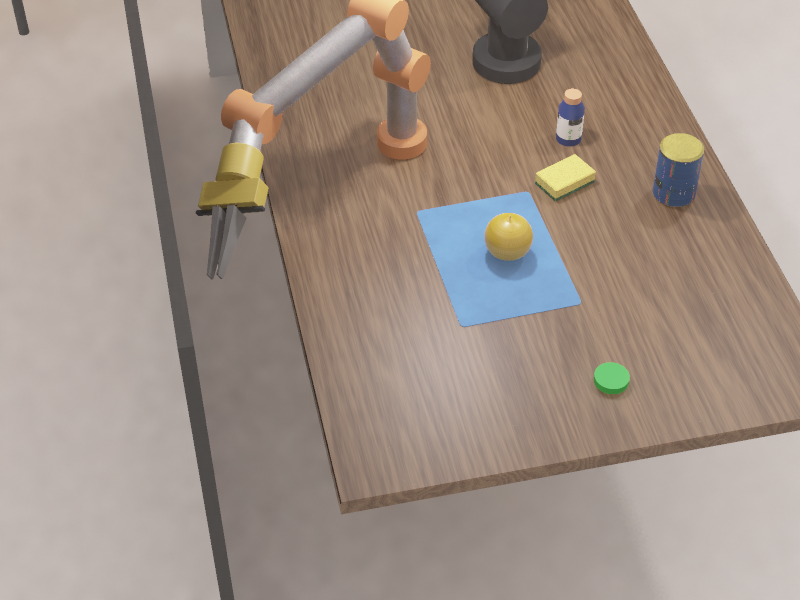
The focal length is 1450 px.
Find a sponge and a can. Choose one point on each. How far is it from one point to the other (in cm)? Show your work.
Sponge: pixel (565, 177), depth ≈ 251.8 cm
Can: pixel (678, 170), depth ≈ 243.9 cm
Difference in the image plane ≈ 18.1 cm
Depth difference = 251.8 − 243.9 = 7.9 cm
Total distance = √(difference in the image plane² + depth difference²) = √(18.1² + 7.9²) = 19.7 cm
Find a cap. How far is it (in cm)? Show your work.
Location: (611, 378)
Edges: (594, 378), (629, 378)
Span in the image = 629 − 594 = 35 px
Real span ≈ 5.3 cm
Distance from the camera = focal length × real span ÷ span in the image = 1450 × 5.3 ÷ 35 = 219.6 cm
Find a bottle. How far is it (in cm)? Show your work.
Location: (570, 119)
Edges: (567, 145), (573, 89)
Span in the image = √((573 − 567)² + (145 − 89)²) = 56 px
Real span ≈ 10.5 cm
Distance from the camera = focal length × real span ÷ span in the image = 1450 × 10.5 ÷ 56 = 271.9 cm
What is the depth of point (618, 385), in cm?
221.2
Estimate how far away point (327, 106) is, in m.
2.697
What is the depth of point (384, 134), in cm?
258.6
